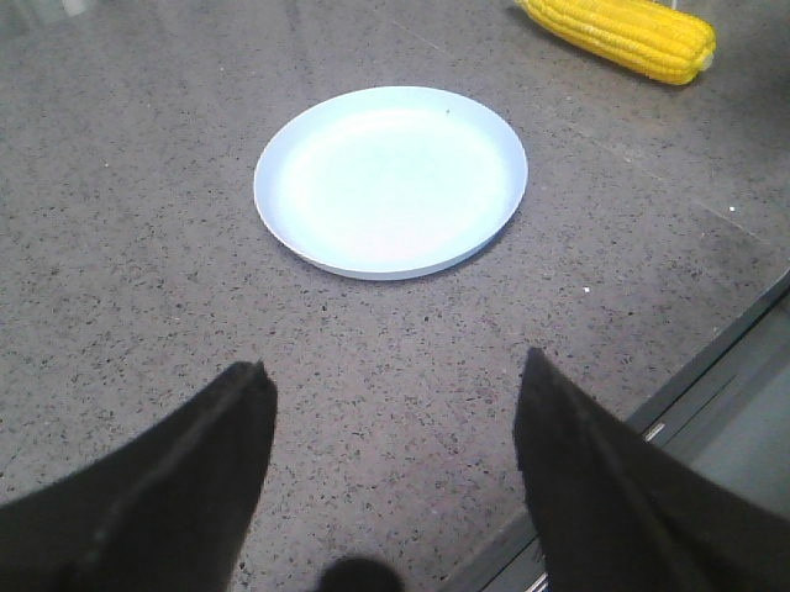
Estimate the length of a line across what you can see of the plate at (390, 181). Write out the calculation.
Real size ≈ 18.0 cm
Edge pixels: (254, 183), (525, 183)
Apparent size = 525 - 254 = 271 px
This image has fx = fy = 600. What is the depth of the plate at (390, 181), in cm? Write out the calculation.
Depth = focal length × real size / apparent size = 600 × 18.0 / 271 = 39.9 cm
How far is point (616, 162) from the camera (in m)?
0.41
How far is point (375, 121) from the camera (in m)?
0.46
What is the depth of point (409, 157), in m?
0.43
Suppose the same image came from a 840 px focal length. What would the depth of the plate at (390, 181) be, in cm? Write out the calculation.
Depth = focal length × real size / apparent size = 840 × 18.0 / 271 = 55.8 cm
